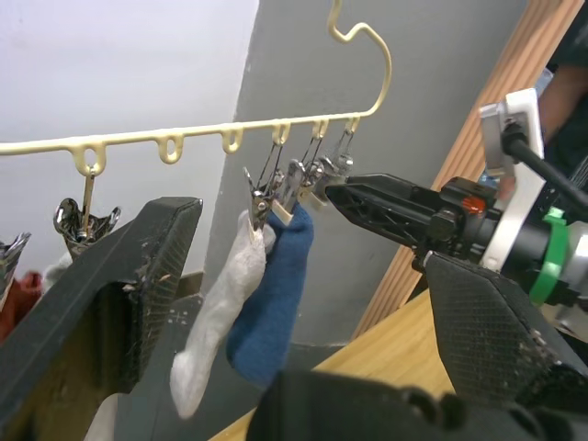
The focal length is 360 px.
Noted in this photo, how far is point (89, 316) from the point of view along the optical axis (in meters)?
0.062

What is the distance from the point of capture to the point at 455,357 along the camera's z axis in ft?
0.282

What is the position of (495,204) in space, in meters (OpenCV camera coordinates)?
(0.108, -0.009, 0.195)

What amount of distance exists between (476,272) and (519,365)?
2.4 centimetres

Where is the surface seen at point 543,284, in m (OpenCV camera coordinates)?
(0.123, 0.031, 0.178)

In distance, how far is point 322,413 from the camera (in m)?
0.046

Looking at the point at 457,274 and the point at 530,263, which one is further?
the point at 530,263

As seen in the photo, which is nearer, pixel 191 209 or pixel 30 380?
pixel 30 380

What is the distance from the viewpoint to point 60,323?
0.205ft

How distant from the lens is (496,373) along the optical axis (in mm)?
72

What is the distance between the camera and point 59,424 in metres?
0.065

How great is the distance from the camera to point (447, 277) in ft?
0.316

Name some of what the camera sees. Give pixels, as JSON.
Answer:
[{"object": "blue sock", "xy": [270, 293]}]

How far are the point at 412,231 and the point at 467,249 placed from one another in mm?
30

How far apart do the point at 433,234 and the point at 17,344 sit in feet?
0.595

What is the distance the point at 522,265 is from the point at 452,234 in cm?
3.7

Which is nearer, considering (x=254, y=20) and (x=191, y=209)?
(x=191, y=209)

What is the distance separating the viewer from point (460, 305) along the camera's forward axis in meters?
0.087
